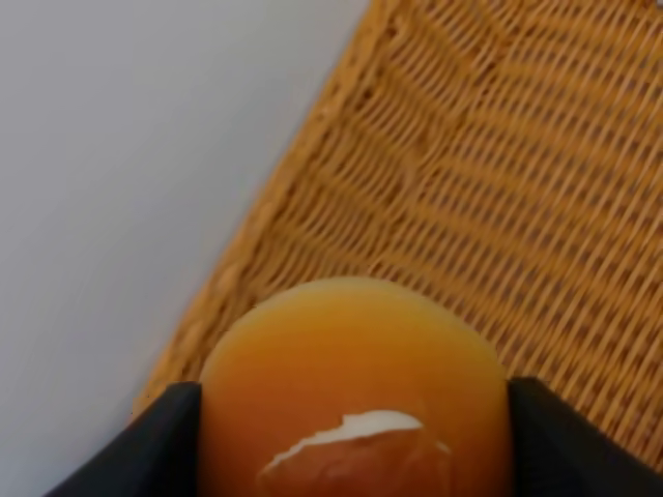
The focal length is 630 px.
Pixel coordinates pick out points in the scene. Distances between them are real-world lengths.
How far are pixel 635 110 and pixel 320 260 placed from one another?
0.133 m

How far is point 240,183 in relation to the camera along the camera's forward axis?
23.3 centimetres

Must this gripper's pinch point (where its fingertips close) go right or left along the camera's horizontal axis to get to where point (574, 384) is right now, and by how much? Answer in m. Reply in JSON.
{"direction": "right", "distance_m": 0.081}

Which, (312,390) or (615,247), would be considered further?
(615,247)

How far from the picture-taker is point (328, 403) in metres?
0.090

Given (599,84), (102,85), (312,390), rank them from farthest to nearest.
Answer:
(599,84) > (102,85) > (312,390)

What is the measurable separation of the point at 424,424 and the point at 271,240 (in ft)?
0.501

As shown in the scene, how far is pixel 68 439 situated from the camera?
8.89 inches

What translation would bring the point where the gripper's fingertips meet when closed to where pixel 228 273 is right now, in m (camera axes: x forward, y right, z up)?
(0.106, -0.044, 0.022)

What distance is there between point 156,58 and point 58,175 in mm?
50

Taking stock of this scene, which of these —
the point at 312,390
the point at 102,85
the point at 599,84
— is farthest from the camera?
the point at 599,84

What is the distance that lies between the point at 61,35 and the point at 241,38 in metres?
0.059

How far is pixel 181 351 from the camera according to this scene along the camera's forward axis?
0.227 metres

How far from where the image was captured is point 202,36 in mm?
217

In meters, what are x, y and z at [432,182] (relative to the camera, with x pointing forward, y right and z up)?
(0.266, 0.040, 0.029)

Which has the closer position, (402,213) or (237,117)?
(237,117)

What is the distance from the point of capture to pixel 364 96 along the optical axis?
0.240 meters

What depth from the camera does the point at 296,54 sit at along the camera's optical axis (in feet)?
0.763

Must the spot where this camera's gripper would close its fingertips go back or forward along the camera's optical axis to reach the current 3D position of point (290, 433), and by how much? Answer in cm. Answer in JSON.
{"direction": "back", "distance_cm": 3.4}

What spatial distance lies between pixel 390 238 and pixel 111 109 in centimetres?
12.1

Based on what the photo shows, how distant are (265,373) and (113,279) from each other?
14.1 cm

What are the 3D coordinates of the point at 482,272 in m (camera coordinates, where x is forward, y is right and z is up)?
(0.248, 0.057, -0.008)

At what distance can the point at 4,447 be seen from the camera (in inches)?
8.52

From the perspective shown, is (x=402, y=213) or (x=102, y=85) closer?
(x=102, y=85)

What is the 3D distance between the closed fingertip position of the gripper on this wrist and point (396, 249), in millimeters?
147

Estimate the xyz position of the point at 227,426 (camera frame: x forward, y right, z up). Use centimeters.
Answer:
(9.8, -1.7, -2.7)

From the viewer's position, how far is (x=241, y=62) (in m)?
0.225
